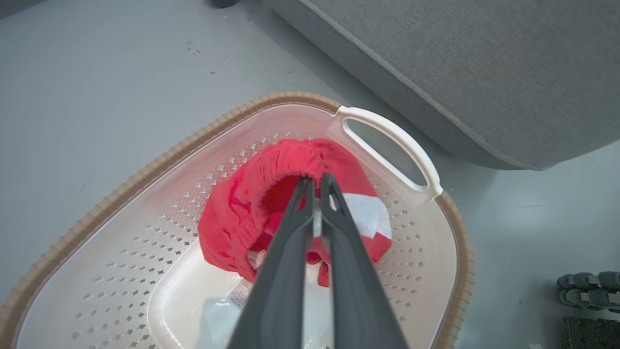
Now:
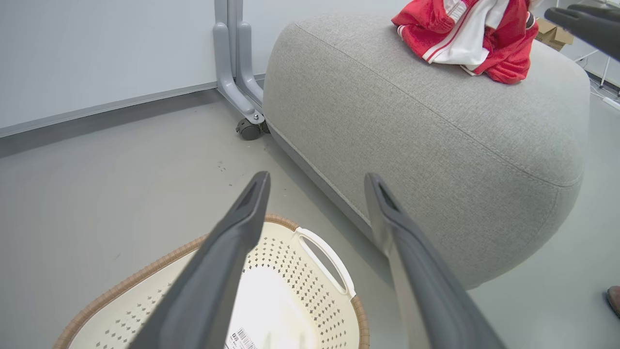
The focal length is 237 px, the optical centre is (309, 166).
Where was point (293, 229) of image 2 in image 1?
[333, 109]
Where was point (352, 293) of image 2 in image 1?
[439, 189]
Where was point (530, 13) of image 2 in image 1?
out of view
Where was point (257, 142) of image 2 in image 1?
[235, 9]
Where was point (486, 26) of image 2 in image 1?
out of view
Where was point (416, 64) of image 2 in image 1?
out of view
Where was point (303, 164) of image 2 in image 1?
[316, 24]
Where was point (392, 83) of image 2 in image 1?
out of view
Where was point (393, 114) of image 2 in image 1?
out of view
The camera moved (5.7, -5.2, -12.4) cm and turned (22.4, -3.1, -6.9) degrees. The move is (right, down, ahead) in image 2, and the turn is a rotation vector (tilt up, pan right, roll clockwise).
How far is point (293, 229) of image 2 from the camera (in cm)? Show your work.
Same point in image 1: (333, 109)
Lens distortion: small
With the camera's turn undone = (333, 109) rotated by (-22.4, 3.1, 6.9) degrees = (347, 207)
Parallax in x = 347 - 293 = 54 px
Pixels from centre = 347 - 309 = 38 px
Depth = (focal length * move right - pixels from centre * move ahead) / parallax = (237 * 5.7 - 38 * (-12.4)) / 54 = (1350.9 - (-471.2)) / 54 = 1822.1 / 54 = 33.7 cm
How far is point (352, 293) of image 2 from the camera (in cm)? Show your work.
Same point in image 1: (439, 189)
Lens distortion: small
With the camera's turn undone = (439, 189) rotated by (-22.4, 3.1, 6.9) degrees = (466, 315)
Parallax in x = 466 - 352 = 114 px
Pixels from centre = 466 - 309 = 157 px
Depth = (focal length * move right - pixels from centre * move ahead) / parallax = (237 * 5.7 - 157 * (-12.4)) / 114 = (1350.9 - (-1946.8)) / 114 = 3297.7 / 114 = 28.9 cm
